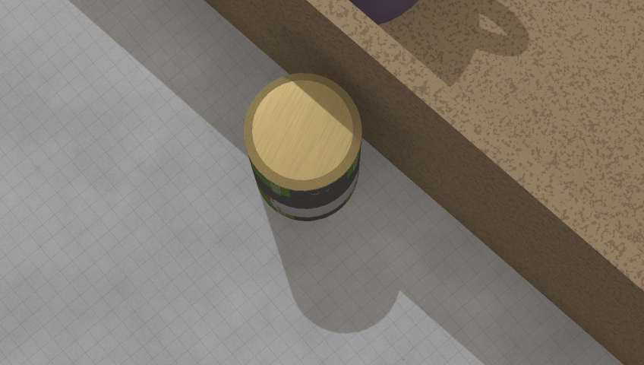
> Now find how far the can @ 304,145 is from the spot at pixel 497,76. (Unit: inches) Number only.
6.8
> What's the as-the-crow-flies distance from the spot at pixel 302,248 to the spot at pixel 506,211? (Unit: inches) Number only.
6.6
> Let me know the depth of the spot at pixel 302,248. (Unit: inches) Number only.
39.6
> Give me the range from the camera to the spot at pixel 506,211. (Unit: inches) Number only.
34.2
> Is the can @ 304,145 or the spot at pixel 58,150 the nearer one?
can @ 304,145
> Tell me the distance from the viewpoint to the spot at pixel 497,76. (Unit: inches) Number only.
39.9
